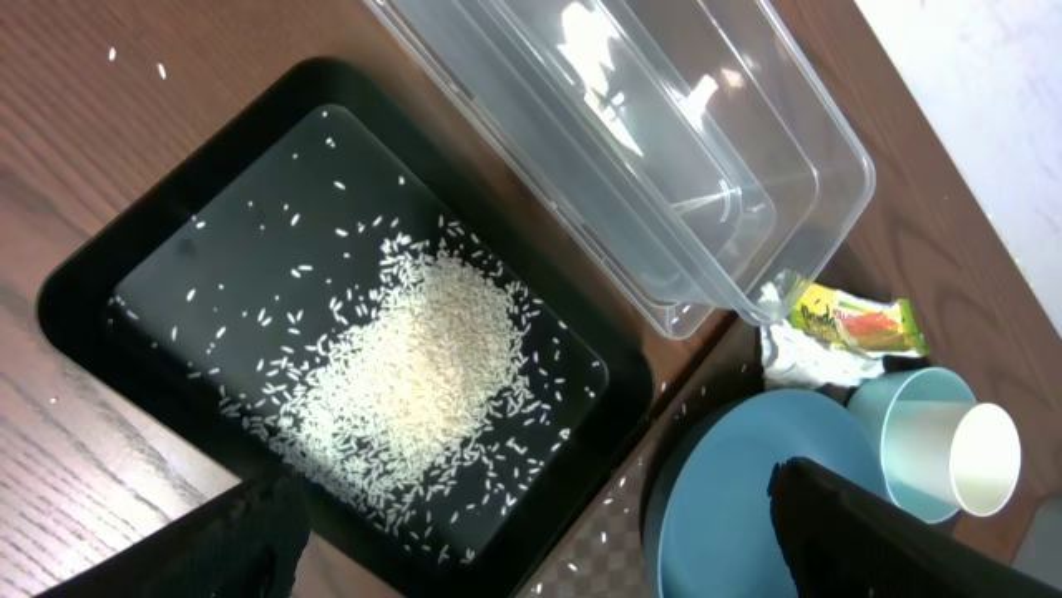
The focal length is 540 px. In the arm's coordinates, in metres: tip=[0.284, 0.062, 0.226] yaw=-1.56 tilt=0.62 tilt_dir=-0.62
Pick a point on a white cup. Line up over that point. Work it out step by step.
White cup: at (949, 447)
Spot straight below the gripper: (378, 370)
Gap right in the picture ≈ 0.362 m
Gap up in the picture ≈ -0.055 m
Picture right, in the arm's axes = (cos(yaw), sin(yaw)) = (cos(-1.56), sin(-1.56)) = (0.011, -1.000)
Picture up, in the arm's axes = (-sin(yaw), cos(yaw)) = (1.000, 0.011)
Move = gap right · picture right + gap up · picture up = 0.362 · (0.011, -1.000) + (-0.055) · (1.000, 0.011) = (-0.051, -0.363) m
Goal = tip + move = (0.284, 0.062) + (-0.051, -0.363) = (0.233, -0.301) m
Distance to move = √((-0.051)² + (-0.363)²) = 0.367 m
Lined up before moving (within 0.02 m)? 0.367 ≥ 0.02, so no
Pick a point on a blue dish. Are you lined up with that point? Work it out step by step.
Blue dish: at (714, 553)
Spot straight below the gripper: (378, 370)
Gap right in the picture ≈ 0.238 m
Gap up in the picture ≈ -0.141 m
Picture right, in the arm's axes = (cos(yaw), sin(yaw)) = (cos(-1.56), sin(-1.56)) = (0.011, -1.000)
Picture up, in the arm's axes = (-sin(yaw), cos(yaw)) = (1.000, 0.011)
Move = gap right · picture right + gap up · picture up = 0.238 · (0.011, -1.000) + (-0.141) · (1.000, 0.011) = (-0.138, -0.240) m
Goal = tip + move = (0.284, 0.062) + (-0.138, -0.240) = (0.146, -0.178) m
Distance to move = √((-0.138)² + (-0.240)²) = 0.277 m
Lined up (within 0.02 m)? 0.277 ≥ 0.02, so no
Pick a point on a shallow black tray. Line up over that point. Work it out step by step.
Shallow black tray: at (145, 258)
Spot straight below the gripper: (378, 370)
Gap right in the picture ≈ -0.114 m
Gap up in the picture ≈ 0.059 m
Picture right, in the arm's axes = (cos(yaw), sin(yaw)) = (cos(-1.56), sin(-1.56)) = (0.011, -1.000)
Picture up, in the arm's axes = (-sin(yaw), cos(yaw)) = (1.000, 0.011)
Move = gap right · picture right + gap up · picture up = -0.114 · (0.011, -1.000) + 0.059 · (1.000, 0.011) = (0.058, 0.115) m
Goal = tip + move = (0.284, 0.062) + (0.058, 0.115) = (0.342, 0.177) m
Distance to move = √(0.058² + 0.115²) = 0.129 m
Lined up before moving (within 0.02 m)? 0.129 ≥ 0.02, so no
